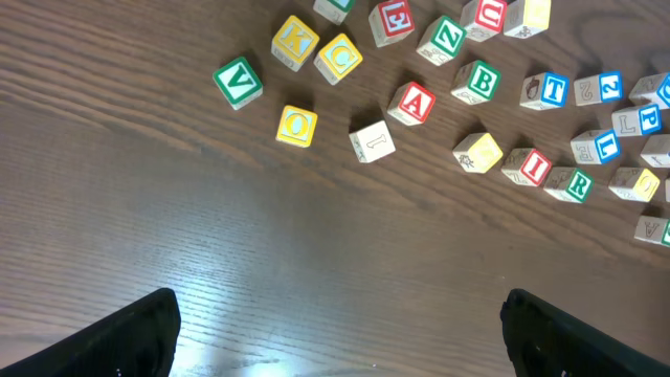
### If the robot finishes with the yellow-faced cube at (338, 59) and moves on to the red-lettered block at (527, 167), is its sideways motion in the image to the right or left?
right

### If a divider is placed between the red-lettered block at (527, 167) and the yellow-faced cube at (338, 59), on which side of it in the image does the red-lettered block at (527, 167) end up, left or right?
right

